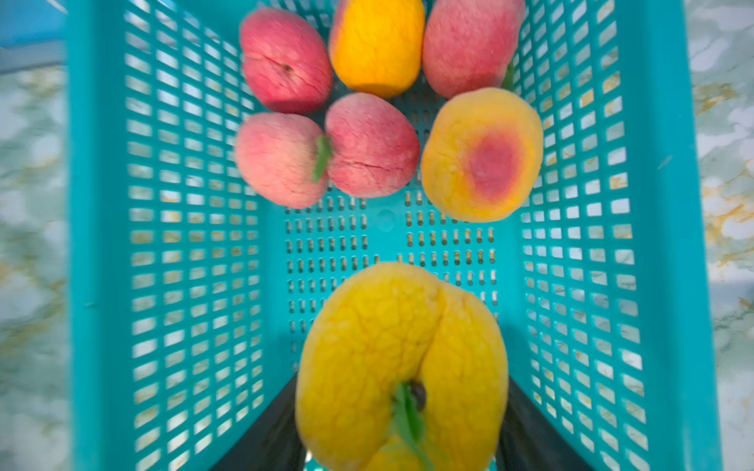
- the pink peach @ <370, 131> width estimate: 0.056 meters
